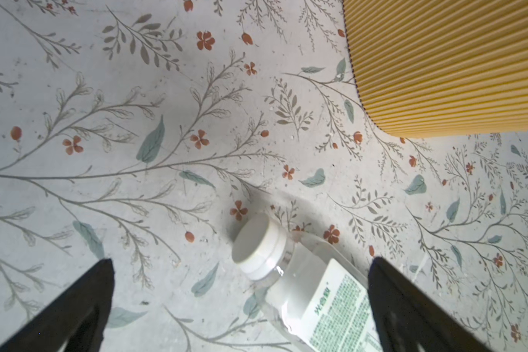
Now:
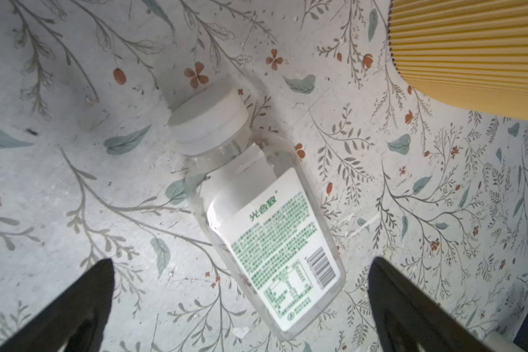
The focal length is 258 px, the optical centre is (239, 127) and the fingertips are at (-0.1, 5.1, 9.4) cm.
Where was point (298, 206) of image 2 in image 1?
[349, 287]
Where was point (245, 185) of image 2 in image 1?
[303, 286]
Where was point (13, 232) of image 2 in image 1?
out of view
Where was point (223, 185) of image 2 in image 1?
[287, 293]
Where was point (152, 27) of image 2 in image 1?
[201, 193]
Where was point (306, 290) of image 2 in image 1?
out of view
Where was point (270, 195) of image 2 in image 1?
[324, 288]
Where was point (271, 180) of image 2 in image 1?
[321, 274]
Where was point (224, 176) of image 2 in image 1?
[285, 284]
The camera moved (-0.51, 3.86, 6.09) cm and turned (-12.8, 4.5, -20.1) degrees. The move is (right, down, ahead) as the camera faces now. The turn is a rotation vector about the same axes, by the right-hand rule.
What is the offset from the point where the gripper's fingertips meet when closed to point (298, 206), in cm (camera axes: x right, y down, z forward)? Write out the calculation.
In image 1: (349, 287)
Lens distortion: small, but non-square pixels can throw off triangulation
Depth by eye ~ 15.0 cm
Right of the camera ~ 3.4 cm
Down from the camera ~ 4.3 cm
From the fingertips = (right, down, depth) - fingertips = (3.4, 4.3, 15.0) - (-0.1, 5.1, 9.4) = (3.5, -0.8, 5.6) cm
Between the fingers? no
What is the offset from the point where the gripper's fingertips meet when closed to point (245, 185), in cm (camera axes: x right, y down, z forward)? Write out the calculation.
In image 1: (303, 286)
Lens distortion: small, but non-square pixels can throw off triangulation
Depth by eye ~ 13.1 cm
Right of the camera = (x - centre x) * depth / focal length = (245 - 239) * 13.1 / 258 = 0.3 cm
Down from the camera = (y - centre y) * depth / focal length = (185 - 127) * 13.1 / 258 = 2.9 cm
From the fingertips = (right, down, depth) - fingertips = (0.3, 2.9, 13.1) - (-0.1, 5.1, 9.4) = (0.4, -2.2, 3.7) cm
Between the fingers? no
